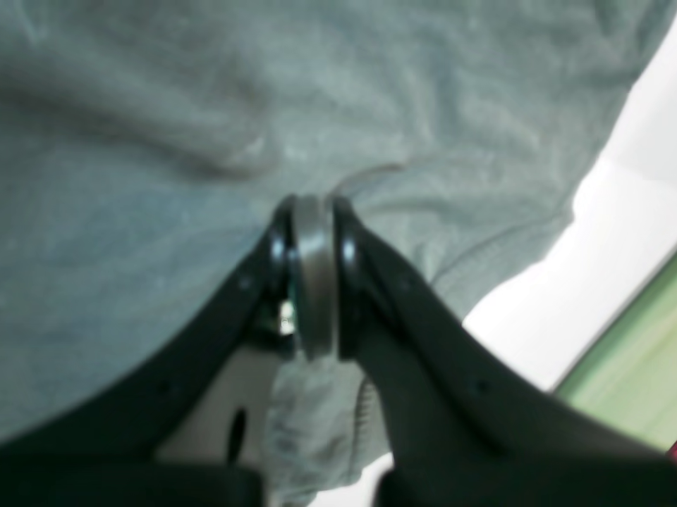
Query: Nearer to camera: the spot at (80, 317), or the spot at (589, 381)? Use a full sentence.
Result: Between the spot at (80, 317) and the spot at (589, 381), the one closer to the camera is the spot at (80, 317).
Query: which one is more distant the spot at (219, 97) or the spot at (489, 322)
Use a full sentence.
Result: Comparing the spot at (489, 322) and the spot at (219, 97), the more distant object is the spot at (489, 322).
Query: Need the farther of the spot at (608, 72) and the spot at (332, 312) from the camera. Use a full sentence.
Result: Comparing how far the spot at (608, 72) and the spot at (332, 312) are from the camera, the farther is the spot at (608, 72).
